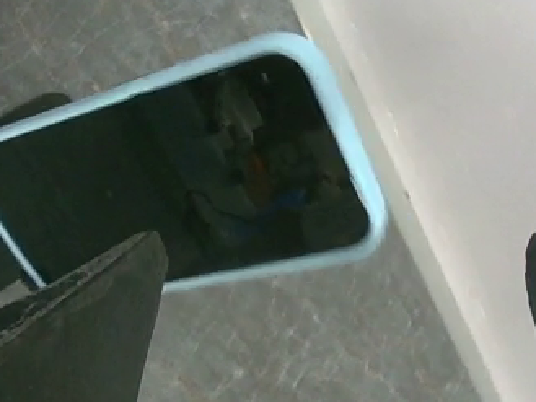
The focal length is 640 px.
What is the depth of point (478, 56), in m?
0.392
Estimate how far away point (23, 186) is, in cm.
23.6
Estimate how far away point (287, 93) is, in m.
0.184
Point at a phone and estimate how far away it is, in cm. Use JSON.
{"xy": [230, 153], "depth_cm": 20.0}
